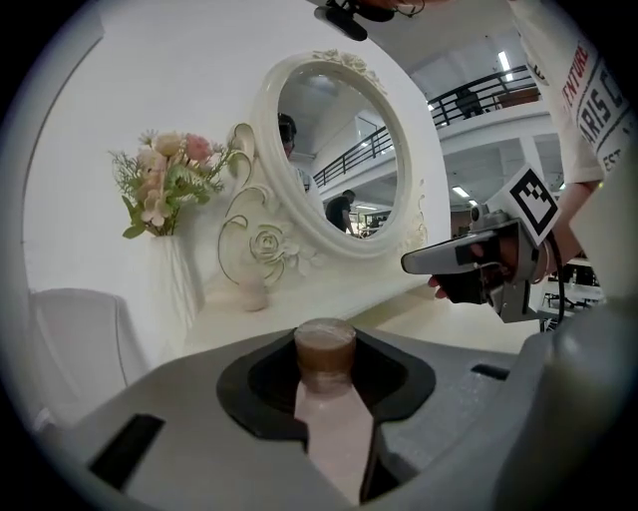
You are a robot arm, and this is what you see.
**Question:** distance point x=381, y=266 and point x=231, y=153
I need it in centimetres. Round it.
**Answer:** Approximately 44 centimetres.

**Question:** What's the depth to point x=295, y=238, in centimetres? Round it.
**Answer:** Approximately 29 centimetres.

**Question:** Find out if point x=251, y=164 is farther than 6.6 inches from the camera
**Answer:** Yes.

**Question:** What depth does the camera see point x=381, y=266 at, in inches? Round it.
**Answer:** Approximately 16 inches.

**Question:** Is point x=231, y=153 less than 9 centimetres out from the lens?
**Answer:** No.

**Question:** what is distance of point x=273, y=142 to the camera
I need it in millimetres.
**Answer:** Approximately 236 millimetres.

